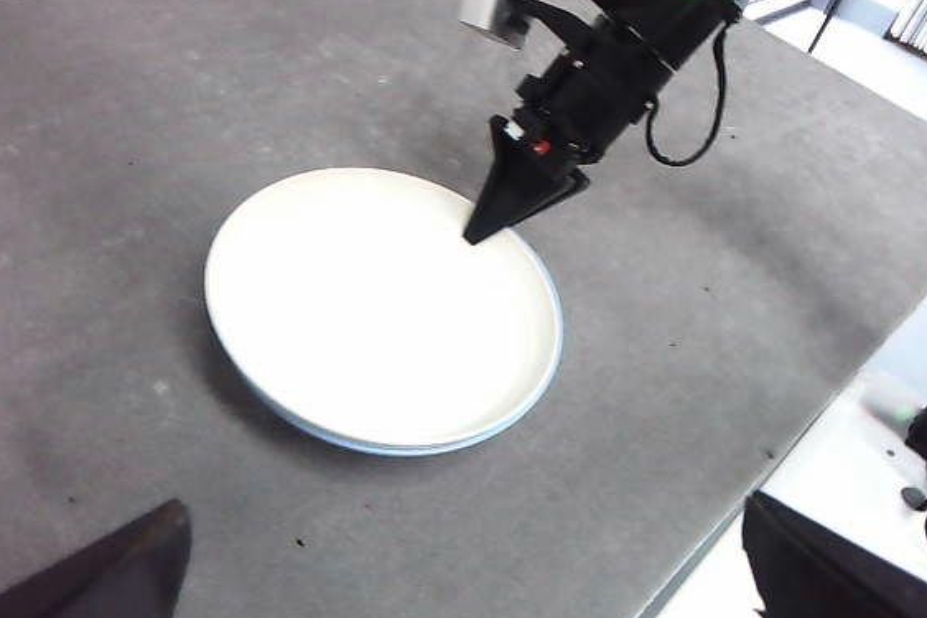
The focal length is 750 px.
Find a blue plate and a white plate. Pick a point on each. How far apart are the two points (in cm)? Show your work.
Blue plate: pixel (539, 386), depth ≈ 46.5 cm
White plate: pixel (374, 305), depth ≈ 49.3 cm
Difference across the image ≈ 11.8 cm
Depth difference = 49.3 − 46.5 = 2.8 cm
Distance = √(difference across the image² + depth difference²) = √(11.8² + 2.8²) = 12.1 cm
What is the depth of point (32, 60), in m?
0.652
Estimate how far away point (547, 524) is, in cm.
44.8
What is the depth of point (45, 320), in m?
0.477
